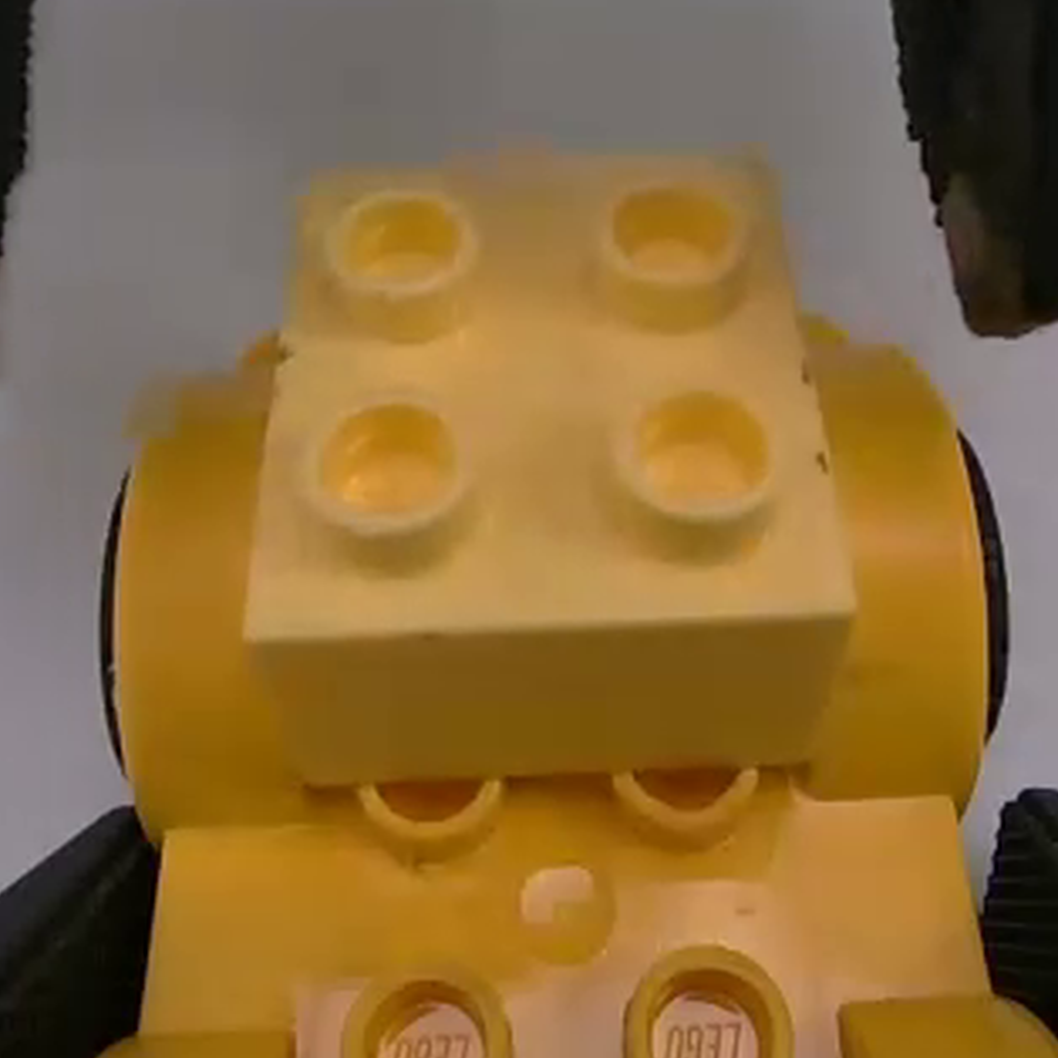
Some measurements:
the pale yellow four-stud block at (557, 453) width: 3 centimeters
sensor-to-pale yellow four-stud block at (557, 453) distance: 8 centimeters
